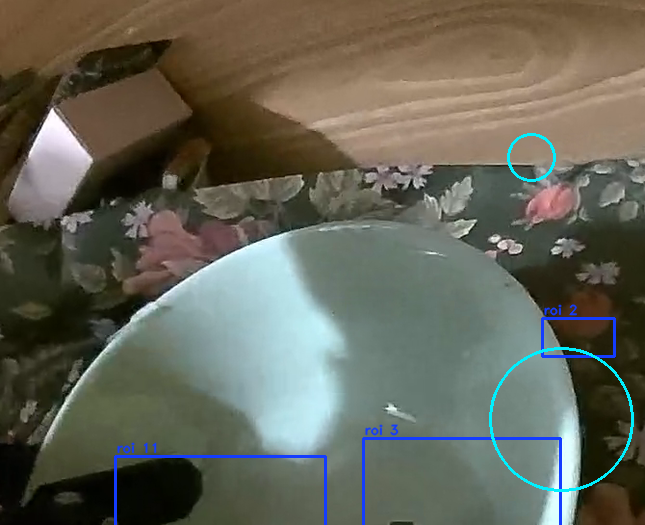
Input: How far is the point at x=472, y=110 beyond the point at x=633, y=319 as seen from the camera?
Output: Approximately 7.7 cm
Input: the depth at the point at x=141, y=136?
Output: Approximately 25.5 cm
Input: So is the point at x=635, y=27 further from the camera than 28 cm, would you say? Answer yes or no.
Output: No
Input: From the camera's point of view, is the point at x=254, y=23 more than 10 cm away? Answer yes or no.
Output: Yes
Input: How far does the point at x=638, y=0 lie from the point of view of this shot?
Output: Approximately 17.7 cm
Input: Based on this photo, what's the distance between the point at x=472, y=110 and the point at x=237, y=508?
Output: Approximately 17.6 cm
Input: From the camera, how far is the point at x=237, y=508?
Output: Approximately 16.6 cm
